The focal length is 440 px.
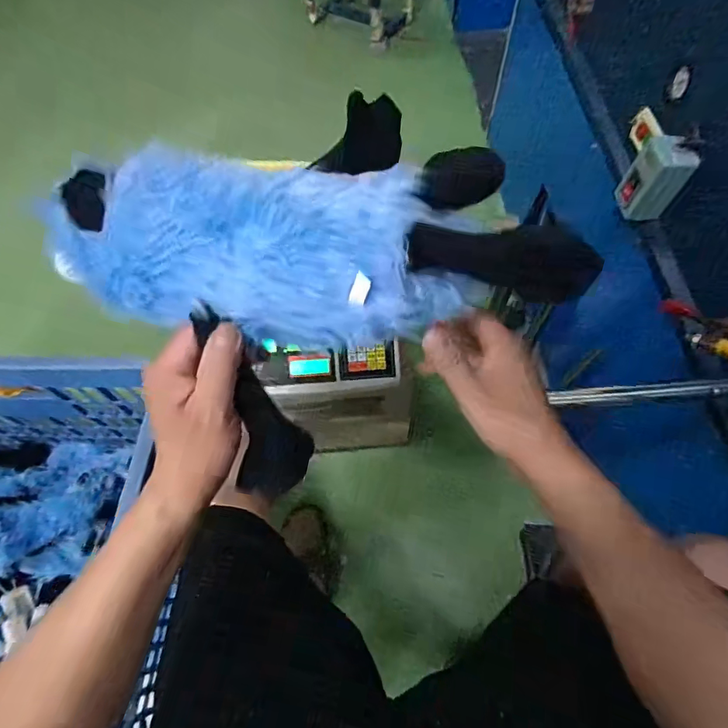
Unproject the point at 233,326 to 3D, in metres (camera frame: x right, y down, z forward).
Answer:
(-0.083, -0.024, 0.283)

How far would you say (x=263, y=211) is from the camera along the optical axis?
0.268 m

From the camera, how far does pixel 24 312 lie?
1.626m

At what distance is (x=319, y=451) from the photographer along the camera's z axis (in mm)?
1022

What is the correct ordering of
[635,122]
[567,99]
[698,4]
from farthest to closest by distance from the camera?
[567,99] > [635,122] > [698,4]

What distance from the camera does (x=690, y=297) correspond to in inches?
24.30

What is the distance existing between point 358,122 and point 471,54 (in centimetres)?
186.7

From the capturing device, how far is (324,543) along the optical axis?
98.3cm

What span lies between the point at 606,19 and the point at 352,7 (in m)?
1.757

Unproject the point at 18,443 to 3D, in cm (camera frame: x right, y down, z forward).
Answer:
(-78.3, 18.0, 100.8)

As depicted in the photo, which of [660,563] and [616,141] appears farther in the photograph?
[616,141]

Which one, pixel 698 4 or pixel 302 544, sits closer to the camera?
pixel 698 4

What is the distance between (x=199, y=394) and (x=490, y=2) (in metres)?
2.073

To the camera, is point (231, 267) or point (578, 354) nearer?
point (231, 267)

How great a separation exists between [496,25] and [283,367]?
71.29 inches

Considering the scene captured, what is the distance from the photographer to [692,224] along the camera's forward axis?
0.611 metres

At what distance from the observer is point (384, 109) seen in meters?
0.384

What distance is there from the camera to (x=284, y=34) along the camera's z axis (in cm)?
212.2

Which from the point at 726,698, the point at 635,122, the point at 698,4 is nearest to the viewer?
the point at 726,698

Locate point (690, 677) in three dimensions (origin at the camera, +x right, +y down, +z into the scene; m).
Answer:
(0.196, 0.188, 0.266)

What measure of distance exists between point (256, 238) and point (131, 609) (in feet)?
0.859

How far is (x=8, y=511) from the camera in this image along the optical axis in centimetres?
82.6

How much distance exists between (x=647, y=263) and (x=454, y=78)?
5.390ft
